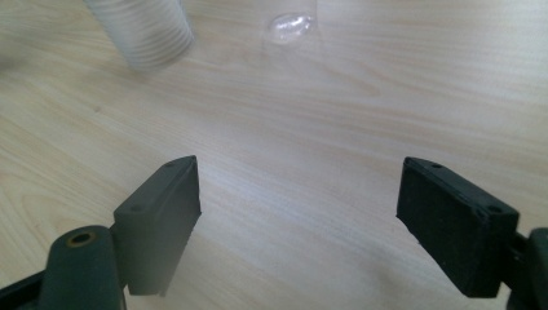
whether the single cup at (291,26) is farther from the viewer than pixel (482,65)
Yes
